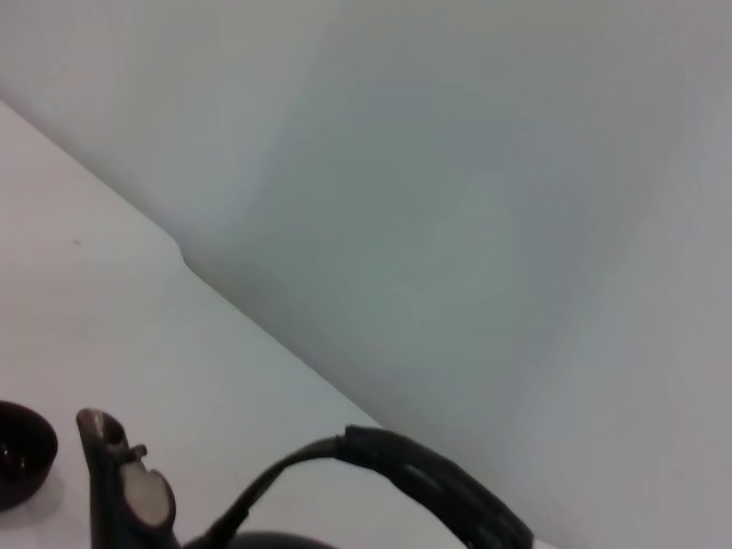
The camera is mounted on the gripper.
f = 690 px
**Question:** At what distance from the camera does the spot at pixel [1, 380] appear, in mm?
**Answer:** 366 millimeters

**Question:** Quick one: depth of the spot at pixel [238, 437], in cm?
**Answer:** 41.4 centimeters

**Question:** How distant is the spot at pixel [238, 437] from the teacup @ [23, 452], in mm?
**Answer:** 130 millimeters

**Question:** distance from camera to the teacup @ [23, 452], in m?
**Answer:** 0.309 meters

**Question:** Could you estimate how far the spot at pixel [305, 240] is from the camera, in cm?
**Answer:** 55.8 centimeters

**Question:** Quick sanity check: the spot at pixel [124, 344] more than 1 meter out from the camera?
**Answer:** Nope

